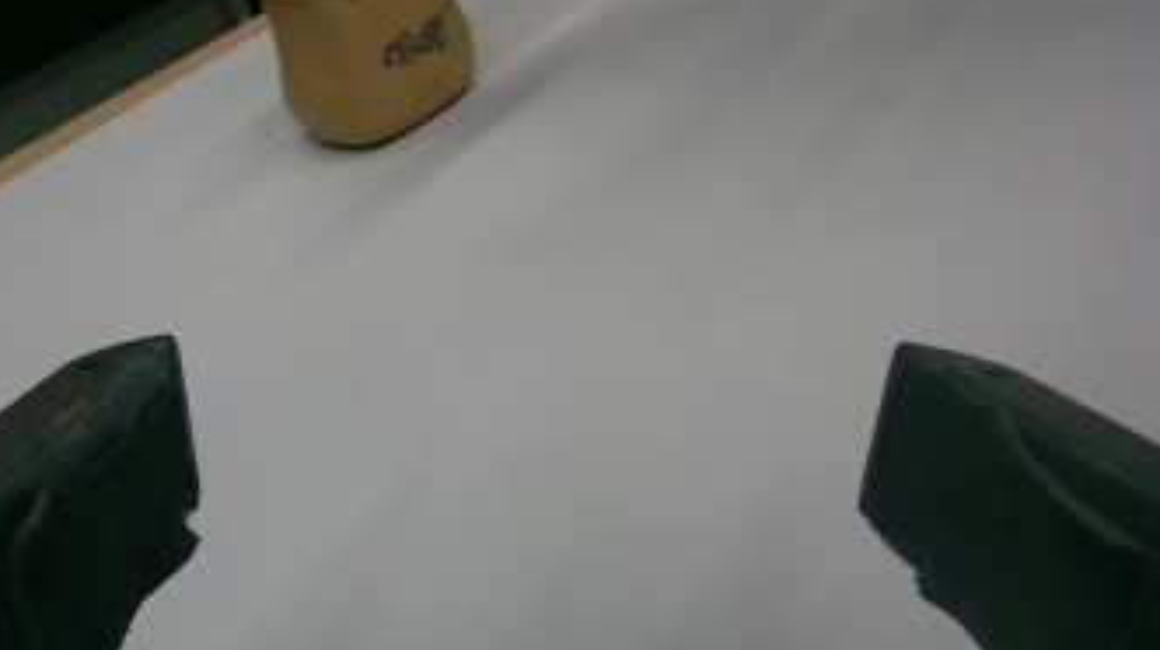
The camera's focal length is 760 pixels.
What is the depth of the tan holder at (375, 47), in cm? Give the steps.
Real size ≈ 8.0 cm
Edge pixels: (281, 66), (473, 66)
Apparent size = 473 - 281 = 192 px
Distance from the camera = focal length * real size / apparent size = 760 * 8.0 / 192 = 31.7 cm
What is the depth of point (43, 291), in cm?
29.5
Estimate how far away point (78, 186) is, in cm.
35.8
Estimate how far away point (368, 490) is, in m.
0.187
